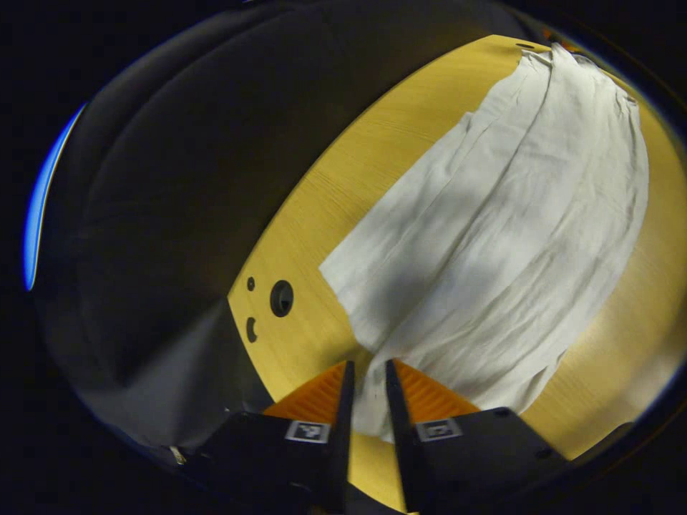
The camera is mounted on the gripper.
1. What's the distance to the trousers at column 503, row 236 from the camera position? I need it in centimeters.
13.9 cm.
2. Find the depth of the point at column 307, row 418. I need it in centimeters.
7.1 cm.
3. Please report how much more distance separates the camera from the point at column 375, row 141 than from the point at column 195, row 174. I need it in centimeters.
8.1 cm.
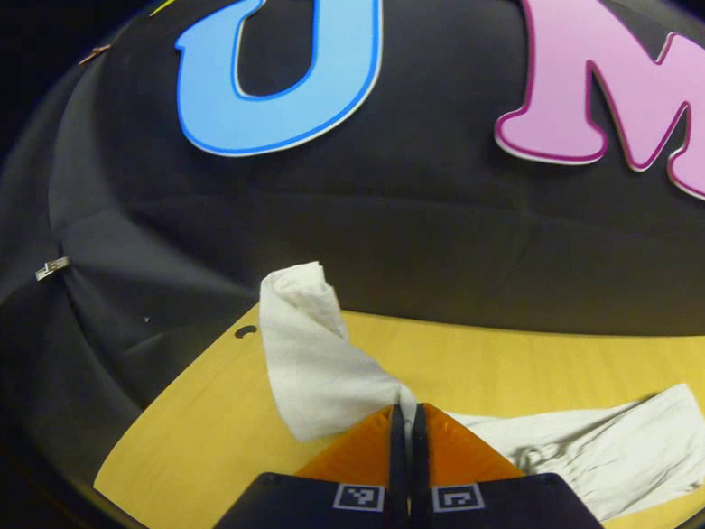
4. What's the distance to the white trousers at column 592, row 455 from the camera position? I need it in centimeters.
16.0 cm.
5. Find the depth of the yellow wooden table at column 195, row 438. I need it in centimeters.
27.5 cm.
